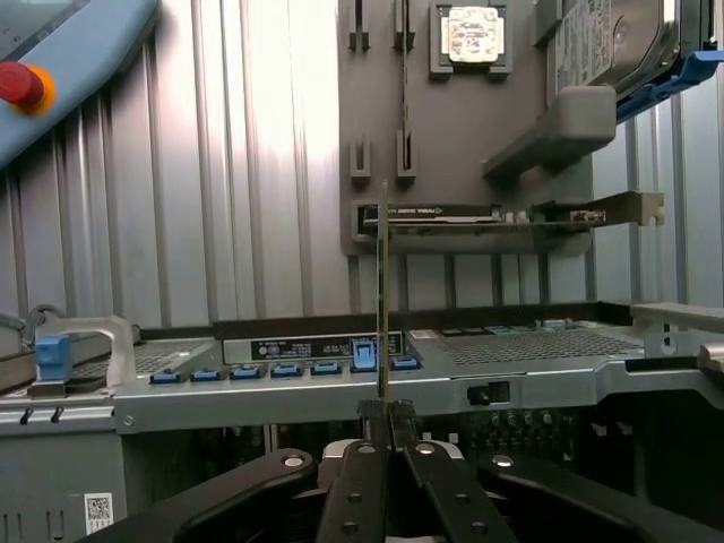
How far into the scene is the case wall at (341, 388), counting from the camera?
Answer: 20.3 centimeters.
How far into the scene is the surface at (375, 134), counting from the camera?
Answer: 36.1 centimeters.
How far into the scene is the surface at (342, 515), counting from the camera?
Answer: 7.7 centimeters.
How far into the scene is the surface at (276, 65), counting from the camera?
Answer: 36.7 centimeters.
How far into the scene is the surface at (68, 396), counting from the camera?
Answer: 21.0 centimeters.
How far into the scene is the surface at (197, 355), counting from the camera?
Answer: 29.8 centimeters.
